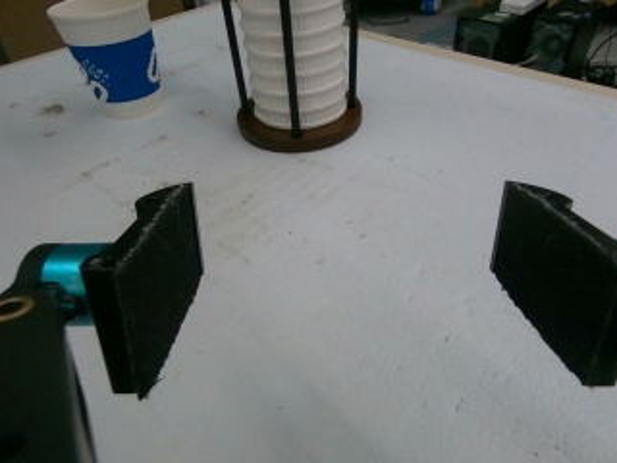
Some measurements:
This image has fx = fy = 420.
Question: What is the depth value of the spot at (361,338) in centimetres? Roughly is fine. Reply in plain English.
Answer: The spot at (361,338) sits 20 centimeters from the camera.

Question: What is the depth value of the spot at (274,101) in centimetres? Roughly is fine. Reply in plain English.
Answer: The spot at (274,101) sits 32 centimeters from the camera.

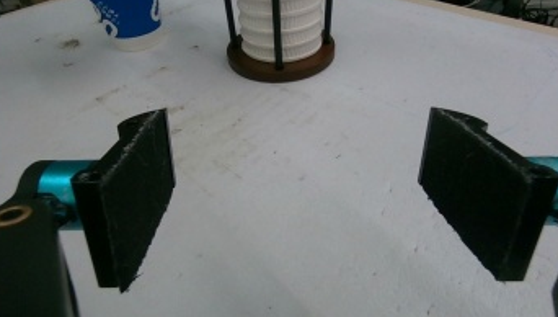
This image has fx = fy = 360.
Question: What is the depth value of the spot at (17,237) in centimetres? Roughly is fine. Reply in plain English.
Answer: The spot at (17,237) sits 6 centimeters from the camera.

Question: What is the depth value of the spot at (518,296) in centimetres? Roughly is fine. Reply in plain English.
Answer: The spot at (518,296) sits 17 centimeters from the camera.

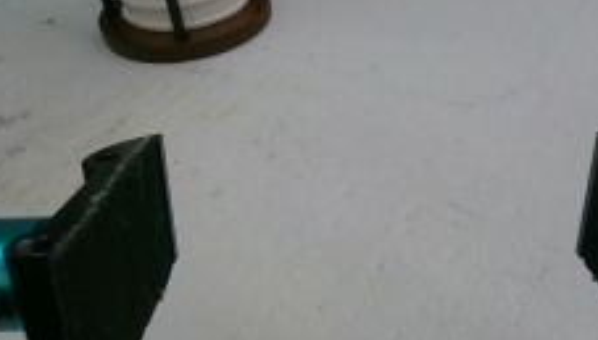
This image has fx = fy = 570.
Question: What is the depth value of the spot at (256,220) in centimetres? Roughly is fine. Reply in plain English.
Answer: The spot at (256,220) sits 23 centimeters from the camera.

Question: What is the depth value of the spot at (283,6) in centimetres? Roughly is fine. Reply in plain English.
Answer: The spot at (283,6) sits 38 centimeters from the camera.

